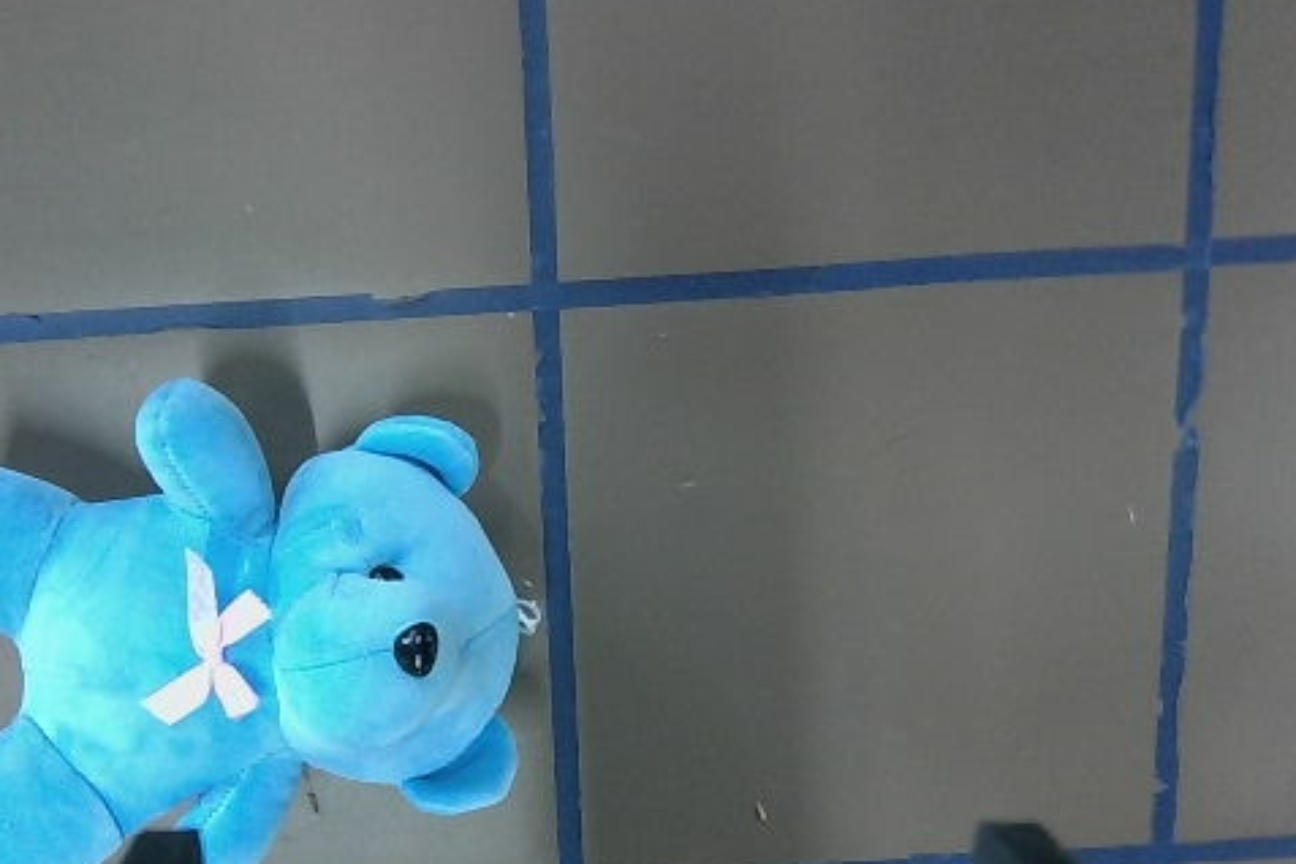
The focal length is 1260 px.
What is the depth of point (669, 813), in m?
0.493
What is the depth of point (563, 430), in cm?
47.1
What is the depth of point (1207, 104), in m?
0.455
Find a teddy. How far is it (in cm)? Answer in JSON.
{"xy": [245, 645], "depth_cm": 42.3}
